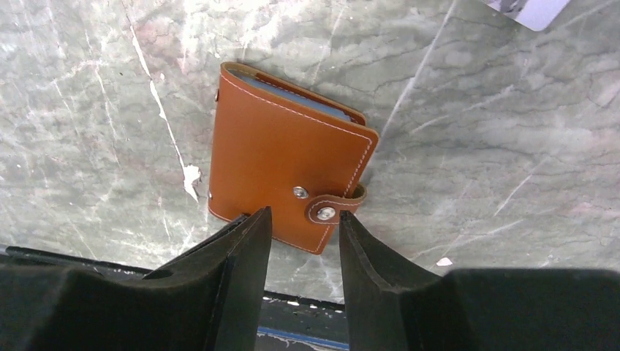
The spot at column 302, row 256 has a depth from the camera of 9 inches.
Between the spot at column 74, row 144 and the spot at column 485, row 102, the one that comes first in depth is the spot at column 485, row 102.
The spot at column 278, row 328 appears at a camera distance of 13 inches.
The distance between the camera and the spot at column 437, row 71 comes out to 5 inches.
The distance between the lens and the spot at column 324, row 145 is 6 inches.
Relative to the camera, the spot at column 28, row 196 sits at a depth of 11 inches.
The distance separating the spot at column 324, row 145 and the spot at column 302, row 256 is roughly 5 inches.
